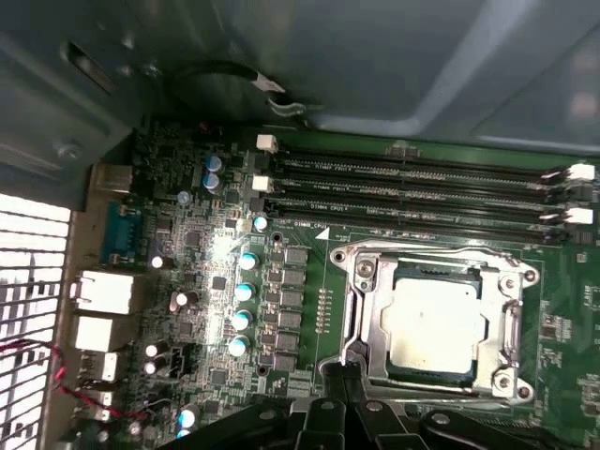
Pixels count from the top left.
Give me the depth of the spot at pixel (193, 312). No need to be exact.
7 inches.
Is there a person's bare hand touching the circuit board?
No, there is no bare hand in view.
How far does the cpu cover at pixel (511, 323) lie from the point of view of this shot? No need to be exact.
7 inches.
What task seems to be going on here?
Working on a computer motherboard
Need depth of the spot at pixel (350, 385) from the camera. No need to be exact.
5 inches.
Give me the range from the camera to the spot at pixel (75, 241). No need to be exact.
6 inches.
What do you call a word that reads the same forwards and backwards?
A word that reads the same both ways is called a palindrome.
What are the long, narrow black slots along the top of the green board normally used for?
They are normally used for holding memory modules.
